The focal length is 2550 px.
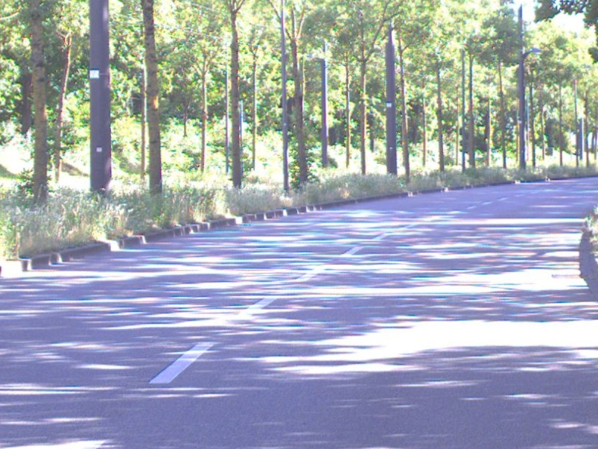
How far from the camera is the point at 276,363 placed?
1694 cm

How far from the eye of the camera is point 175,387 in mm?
15340

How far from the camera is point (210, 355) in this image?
17.7 m

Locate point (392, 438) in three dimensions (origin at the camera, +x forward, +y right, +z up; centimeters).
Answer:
(1282, 47, -107)

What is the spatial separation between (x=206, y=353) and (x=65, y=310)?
176 inches

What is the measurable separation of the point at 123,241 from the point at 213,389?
1937 centimetres

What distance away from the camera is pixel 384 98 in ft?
257

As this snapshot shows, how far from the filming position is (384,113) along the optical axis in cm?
7847

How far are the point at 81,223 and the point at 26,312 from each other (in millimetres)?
10687

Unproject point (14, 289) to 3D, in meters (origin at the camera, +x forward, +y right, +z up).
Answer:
(25.38, -2.81, -0.63)

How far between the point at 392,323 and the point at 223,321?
1396mm

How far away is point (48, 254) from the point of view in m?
29.8

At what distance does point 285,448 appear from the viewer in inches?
487

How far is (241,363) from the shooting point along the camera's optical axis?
16.9 m

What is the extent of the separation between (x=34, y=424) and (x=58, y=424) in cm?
13

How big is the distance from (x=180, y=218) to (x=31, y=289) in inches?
603

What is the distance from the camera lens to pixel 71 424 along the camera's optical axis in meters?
13.4

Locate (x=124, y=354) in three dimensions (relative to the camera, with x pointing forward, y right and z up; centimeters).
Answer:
(1780, -121, -90)
